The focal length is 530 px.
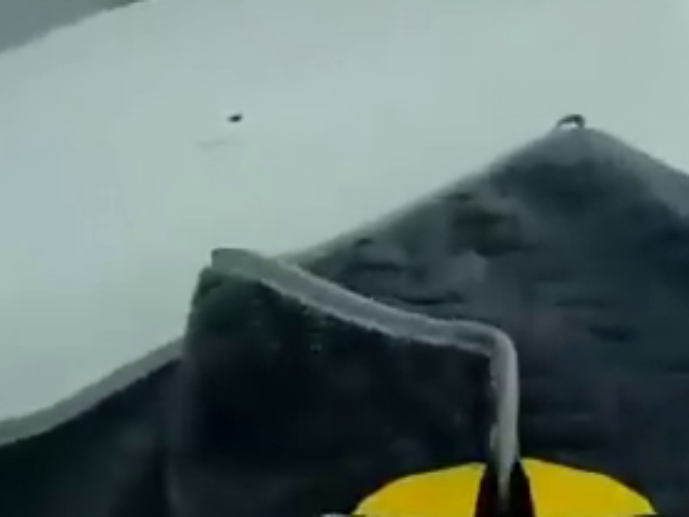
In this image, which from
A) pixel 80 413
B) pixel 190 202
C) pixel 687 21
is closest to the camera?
pixel 80 413

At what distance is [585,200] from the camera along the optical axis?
0.655 feet

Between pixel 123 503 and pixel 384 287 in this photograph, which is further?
pixel 384 287

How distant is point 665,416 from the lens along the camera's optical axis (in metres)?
0.12

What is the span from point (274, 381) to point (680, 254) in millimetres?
153

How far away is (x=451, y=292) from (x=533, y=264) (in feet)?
0.10

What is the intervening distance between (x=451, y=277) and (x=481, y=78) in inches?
10.29

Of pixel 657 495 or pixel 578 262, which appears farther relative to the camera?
pixel 578 262

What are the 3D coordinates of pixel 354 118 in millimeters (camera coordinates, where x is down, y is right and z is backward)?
(-94, 4, -350)

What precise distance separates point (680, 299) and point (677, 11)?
674 millimetres

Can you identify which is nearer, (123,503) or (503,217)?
(123,503)

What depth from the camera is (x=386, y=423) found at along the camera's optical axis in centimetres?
14.2

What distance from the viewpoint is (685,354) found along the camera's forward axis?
14.0 cm

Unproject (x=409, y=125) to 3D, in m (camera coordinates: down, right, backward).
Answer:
(-0.086, 0.040, -0.335)

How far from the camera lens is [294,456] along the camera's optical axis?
0.14 metres

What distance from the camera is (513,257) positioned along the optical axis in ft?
0.61

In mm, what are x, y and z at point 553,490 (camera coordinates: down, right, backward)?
(47, 38, -91)

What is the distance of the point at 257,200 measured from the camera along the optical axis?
28.5cm

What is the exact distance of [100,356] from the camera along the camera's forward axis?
21.2 cm

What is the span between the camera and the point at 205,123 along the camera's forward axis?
36.4cm

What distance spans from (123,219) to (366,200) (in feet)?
0.46

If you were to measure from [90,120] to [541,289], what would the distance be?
384mm

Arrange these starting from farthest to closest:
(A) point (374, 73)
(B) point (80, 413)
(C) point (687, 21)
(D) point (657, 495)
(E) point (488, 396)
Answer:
(C) point (687, 21), (A) point (374, 73), (B) point (80, 413), (E) point (488, 396), (D) point (657, 495)
